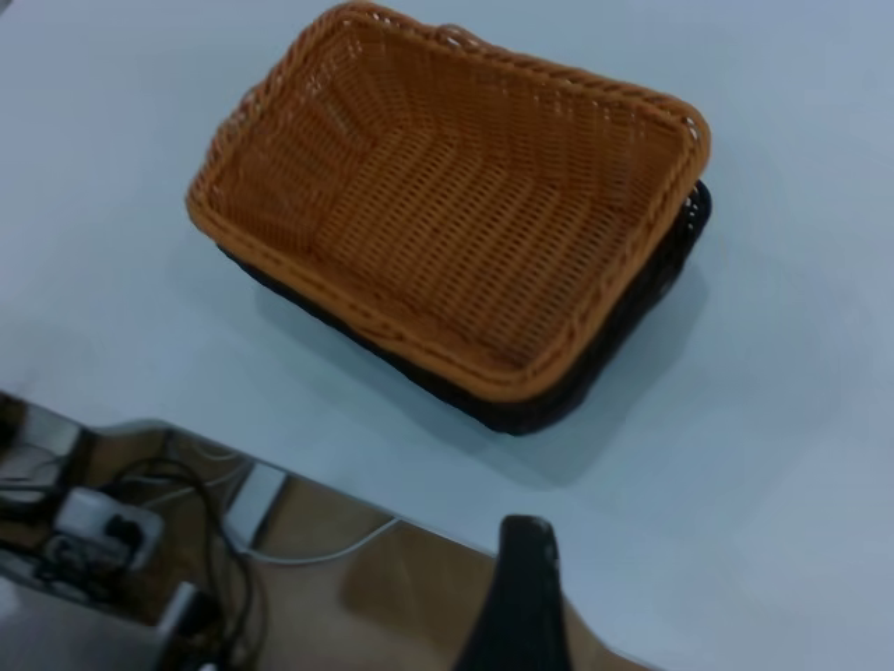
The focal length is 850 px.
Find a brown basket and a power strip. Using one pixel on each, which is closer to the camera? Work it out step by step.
Brown basket: pixel (463, 210), depth ≈ 58.8 cm
Power strip: pixel (97, 538), depth ≈ 142.7 cm
Compare the depths: 58.8 < 142.7
Answer: brown basket
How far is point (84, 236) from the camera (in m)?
0.73
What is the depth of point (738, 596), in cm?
49.9
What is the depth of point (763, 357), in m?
0.56
